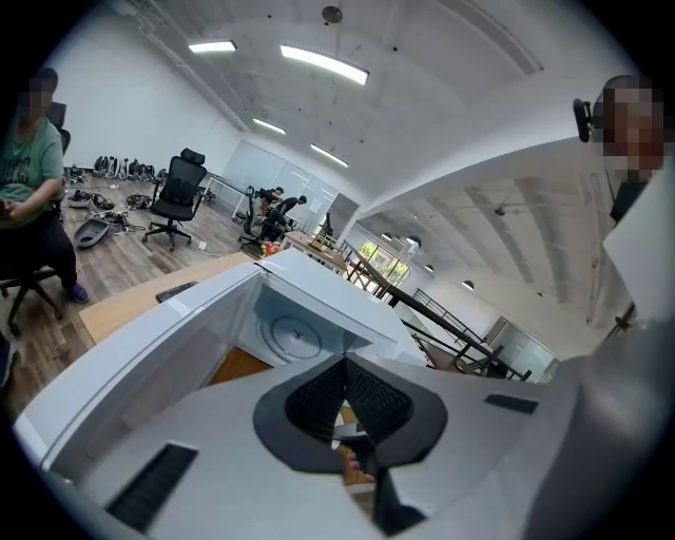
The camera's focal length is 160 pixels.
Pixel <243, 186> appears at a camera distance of 13.5 feet.
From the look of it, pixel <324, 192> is 15.2 feet from the camera.
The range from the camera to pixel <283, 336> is 1.4 feet.
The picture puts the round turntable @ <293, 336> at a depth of 1.5 feet.
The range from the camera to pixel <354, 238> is 17.8 feet.
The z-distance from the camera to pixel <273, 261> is 1.1 feet.
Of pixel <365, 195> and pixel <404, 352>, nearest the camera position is pixel <404, 352>.
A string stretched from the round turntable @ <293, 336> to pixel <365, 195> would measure 16.8 feet.
